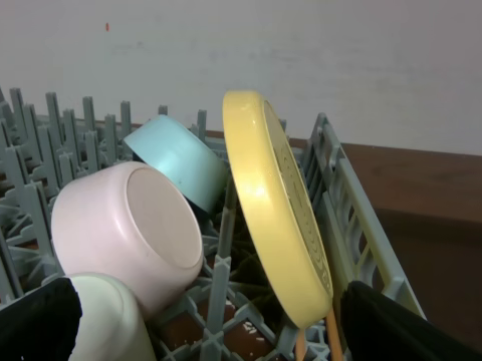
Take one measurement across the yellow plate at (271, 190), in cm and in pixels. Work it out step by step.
Actual span ≈ 15.2 cm
Edges: (238, 92), (315, 322)
Span in the image = √((315 - 238)² + (322 - 92)²) = 243 px
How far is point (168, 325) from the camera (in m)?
0.262
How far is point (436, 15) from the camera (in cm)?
50.4
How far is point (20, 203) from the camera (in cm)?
35.6
